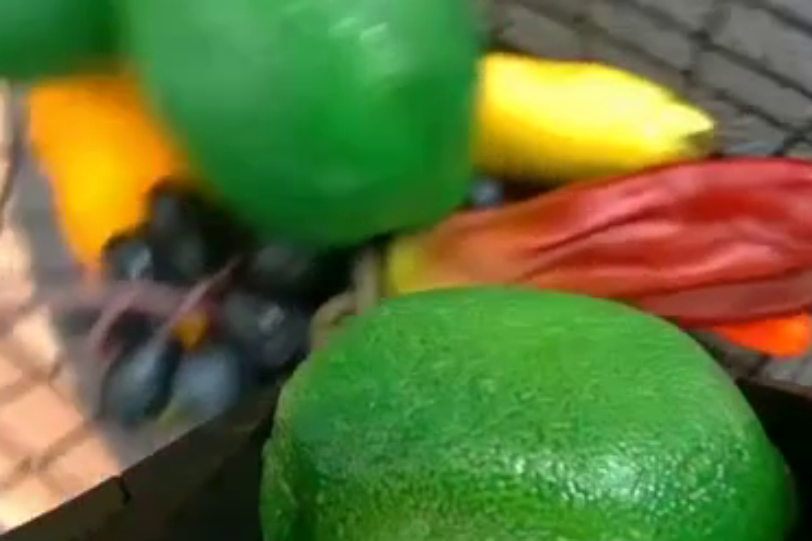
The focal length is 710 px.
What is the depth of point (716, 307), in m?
0.157
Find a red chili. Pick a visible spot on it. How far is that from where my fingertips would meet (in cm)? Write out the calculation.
Where the fingertips would meet: pixel (516, 410), depth ≈ 10.9 cm
Red chili: pixel (732, 242), depth ≈ 15.3 cm
Ahead = object depth - fingertip depth = 15.3 - 10.9 = 4.4 cm
Right of the fingertips ≈ 5.1 cm
Down from the fingertips ≈ -2.9 cm
Distance = sqrt(ahead^2 + right^2 + down^2) = sqrt(4.4^2 + 5.1^2 + (-2.9)^2) = 7.3 cm
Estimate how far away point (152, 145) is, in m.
0.182
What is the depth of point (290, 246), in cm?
15.8
